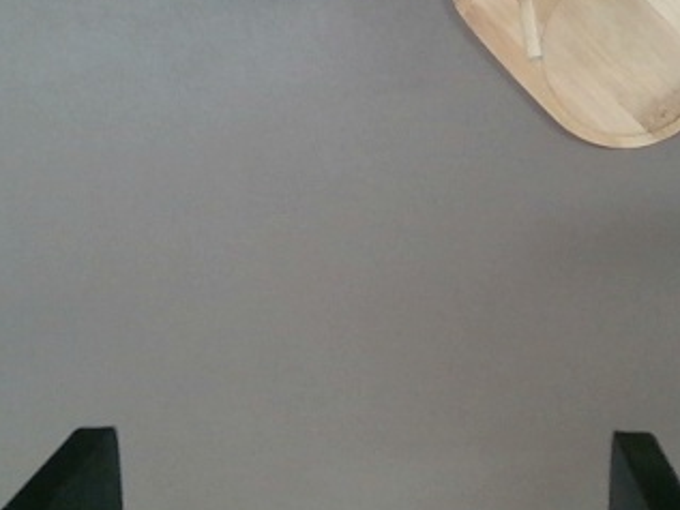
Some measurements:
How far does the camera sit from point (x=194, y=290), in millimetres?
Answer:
652
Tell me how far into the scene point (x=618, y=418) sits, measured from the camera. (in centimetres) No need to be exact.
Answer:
63
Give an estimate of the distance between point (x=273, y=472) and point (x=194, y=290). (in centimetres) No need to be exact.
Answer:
16
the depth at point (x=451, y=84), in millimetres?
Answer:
587
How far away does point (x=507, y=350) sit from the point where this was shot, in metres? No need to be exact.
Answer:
0.63
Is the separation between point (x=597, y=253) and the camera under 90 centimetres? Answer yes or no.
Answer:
yes
